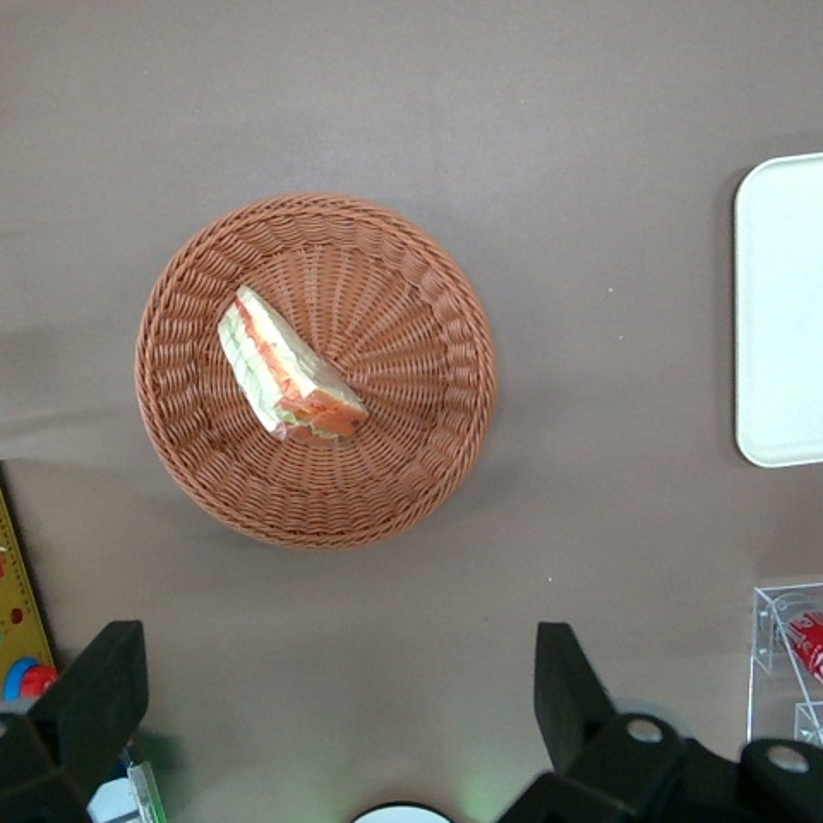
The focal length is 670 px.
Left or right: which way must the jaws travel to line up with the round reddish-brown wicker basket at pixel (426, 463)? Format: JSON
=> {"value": "right"}
